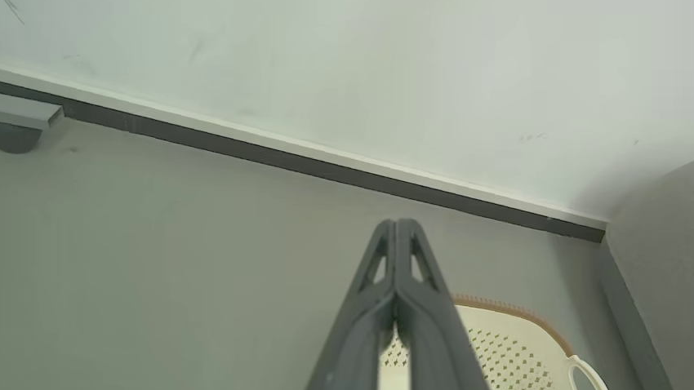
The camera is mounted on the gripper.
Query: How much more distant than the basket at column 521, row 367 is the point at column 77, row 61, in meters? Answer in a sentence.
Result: The depth gap between the basket at column 521, row 367 and the farther point at column 77, row 61 is 0.127 metres.
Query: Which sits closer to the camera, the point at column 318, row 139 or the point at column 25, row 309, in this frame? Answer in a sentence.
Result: Of the point at column 25, row 309 and the point at column 318, row 139, the one nearer the lens is the point at column 25, row 309.
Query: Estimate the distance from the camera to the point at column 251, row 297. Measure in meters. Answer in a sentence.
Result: The picture puts the point at column 251, row 297 at a depth of 0.522 metres.
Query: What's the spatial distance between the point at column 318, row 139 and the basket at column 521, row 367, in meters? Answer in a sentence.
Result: From the point at column 318, row 139 to the basket at column 521, row 367 it is 0.444 metres.
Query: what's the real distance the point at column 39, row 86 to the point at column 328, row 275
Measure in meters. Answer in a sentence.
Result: Going straight from the point at column 39, row 86 to the point at column 328, row 275 covers 0.499 metres.
